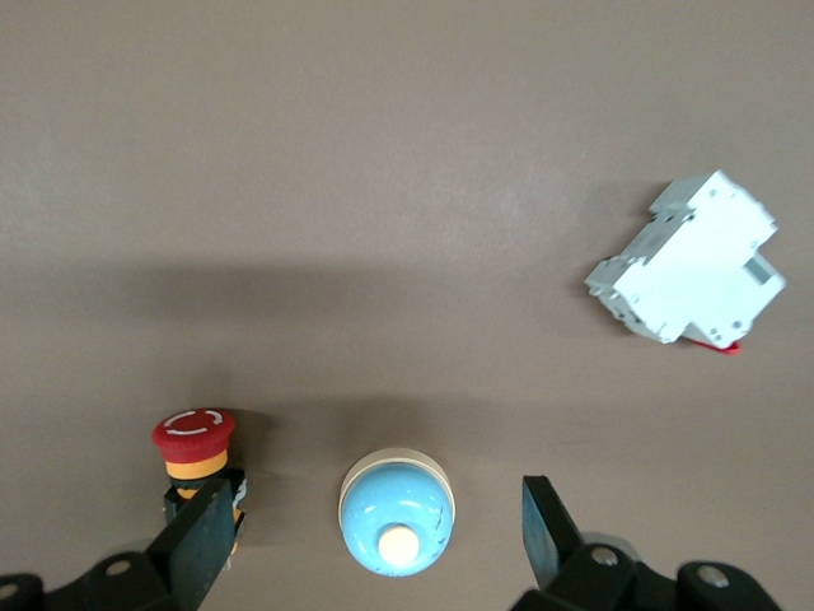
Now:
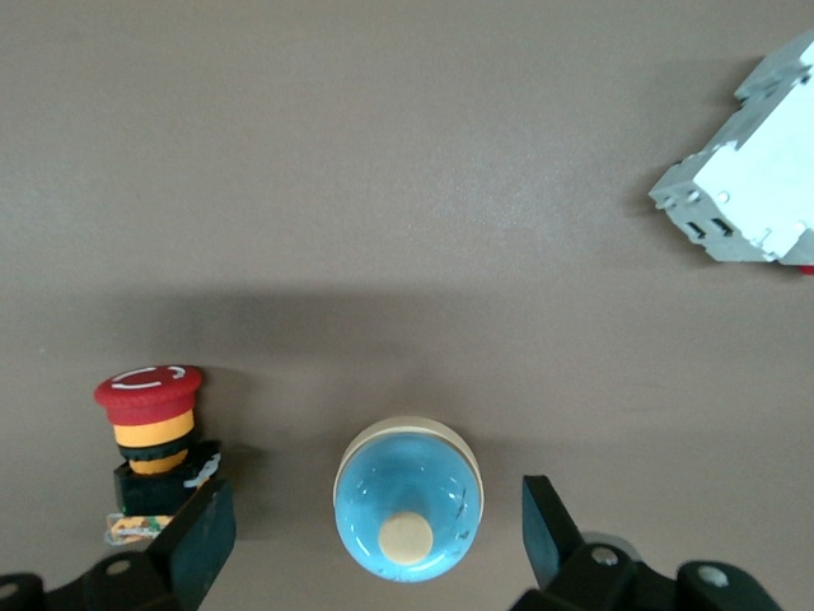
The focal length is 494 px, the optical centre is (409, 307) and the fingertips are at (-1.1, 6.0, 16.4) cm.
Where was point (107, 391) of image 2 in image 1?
[162, 435]
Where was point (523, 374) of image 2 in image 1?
[486, 415]
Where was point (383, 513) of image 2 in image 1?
[380, 525]
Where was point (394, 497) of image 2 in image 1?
[388, 512]
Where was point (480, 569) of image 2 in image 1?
[450, 564]
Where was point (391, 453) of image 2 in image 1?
[385, 479]
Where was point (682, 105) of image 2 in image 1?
[610, 214]
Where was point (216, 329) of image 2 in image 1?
[244, 380]
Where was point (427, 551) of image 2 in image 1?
[414, 554]
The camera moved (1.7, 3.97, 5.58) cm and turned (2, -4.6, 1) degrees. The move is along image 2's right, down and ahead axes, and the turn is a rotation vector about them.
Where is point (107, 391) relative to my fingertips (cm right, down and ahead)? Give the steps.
Match in image 1: (162, 435)
Lens distortion: small
Without the rotation = (162, 435) rotated by (-2, 4.6, -1) degrees = (210, 453)
Disparity in x = 210 − 107 = 103 px
Pixels from centre = 210 − 409 = -199 px
Depth = (focal length × move right − pixels from centre × move ahead) / disparity = (494 × 1.7 − (-199) × 5.58) / 103 = (839.8 − (-1110.42)) / 103 = 1950.22 / 103 = 18.9 cm
Right of the camera = (x − centre x) × depth / focal length = (107 − 409) × 18.9 / 494 = -11.6 cm
Down from the camera = (y − centre y) × depth / focal length = (391 − 307) × 18.9 / 494 = 3.2 cm
From the fingertips = (right, down, depth) − fingertips = (-11.6, 3.2, 18.9) − (-1.1, 6.0, 16.4) = (-10.5, -2.8, 2.5) cm
Between the fingers? no
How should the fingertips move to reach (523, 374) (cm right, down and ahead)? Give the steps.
Match in image 1: (486, 415)
Lens distortion: small
Without the rotation = (486, 415) rotated by (-2, 4.6, -1) degrees = (530, 433)
Disparity in y = 433 − 374 = 59 px
Pixels from centre = 433 − 307 = 126 px
Depth = (focal length × move down − pixels from centre × move ahead) / disparity = (494 × 3.97 − 126 × 5.58) / 59 = (1961.18 − 703.08) / 59 = 1258.1 / 59 = 21.3 cm
Right of the camera = (x − centre x) × depth / focal length = (523 − 409) × 21.3 / 494 = 4.9 cm
Down from the camera = (y − centre y) × depth / focal length = (374 − 307) × 21.3 / 494 = 2.9 cm
From the fingertips = (right, down, depth) − fingertips = (4.9, 2.9, 21.3) − (-1.1, 6.0, 16.4) = (6.0, -3.1, 4.9) cm
Between the fingers? no
